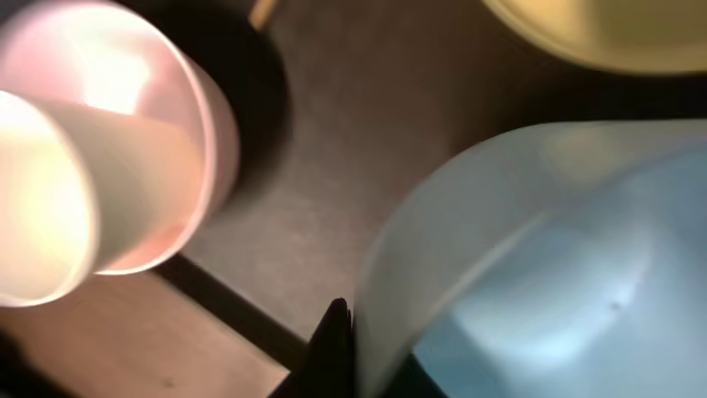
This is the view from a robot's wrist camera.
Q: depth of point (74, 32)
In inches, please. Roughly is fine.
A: 6 in
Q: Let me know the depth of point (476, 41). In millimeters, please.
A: 167 mm
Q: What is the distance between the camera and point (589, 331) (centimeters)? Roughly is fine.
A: 12 cm
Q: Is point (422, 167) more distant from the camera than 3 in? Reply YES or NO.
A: YES
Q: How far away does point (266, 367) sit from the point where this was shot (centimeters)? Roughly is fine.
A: 21 cm
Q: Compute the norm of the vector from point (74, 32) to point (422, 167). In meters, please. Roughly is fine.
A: 0.17 m
